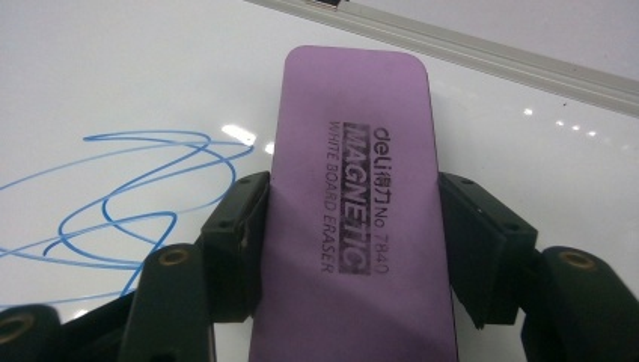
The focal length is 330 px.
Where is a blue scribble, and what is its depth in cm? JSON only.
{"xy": [158, 139], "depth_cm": 14.6}
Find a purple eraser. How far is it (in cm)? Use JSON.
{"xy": [356, 305], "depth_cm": 7.5}
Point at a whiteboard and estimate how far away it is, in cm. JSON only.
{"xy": [131, 79], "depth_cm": 16.3}
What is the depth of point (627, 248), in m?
0.112
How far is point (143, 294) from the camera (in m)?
0.055
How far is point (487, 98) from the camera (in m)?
0.140
